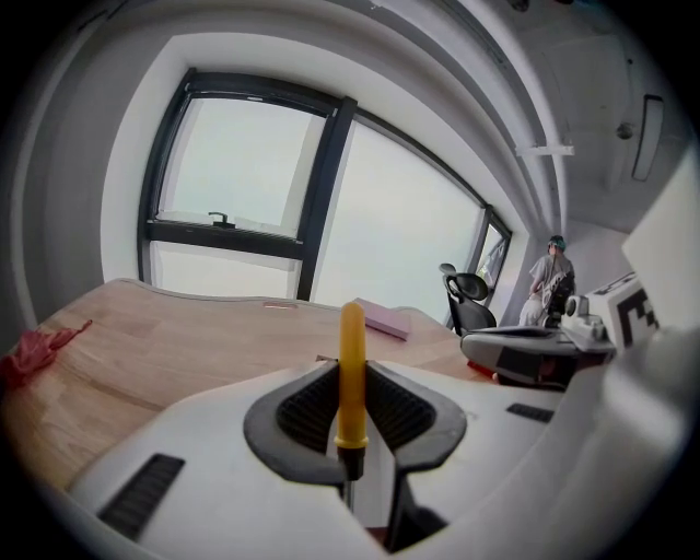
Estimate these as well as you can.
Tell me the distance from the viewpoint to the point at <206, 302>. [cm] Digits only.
42.0
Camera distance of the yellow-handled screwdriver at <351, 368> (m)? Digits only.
0.104
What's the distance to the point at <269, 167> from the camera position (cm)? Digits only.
70.6
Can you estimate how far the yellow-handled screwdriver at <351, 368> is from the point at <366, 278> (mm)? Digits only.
1037
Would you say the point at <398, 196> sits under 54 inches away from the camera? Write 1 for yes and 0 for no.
1
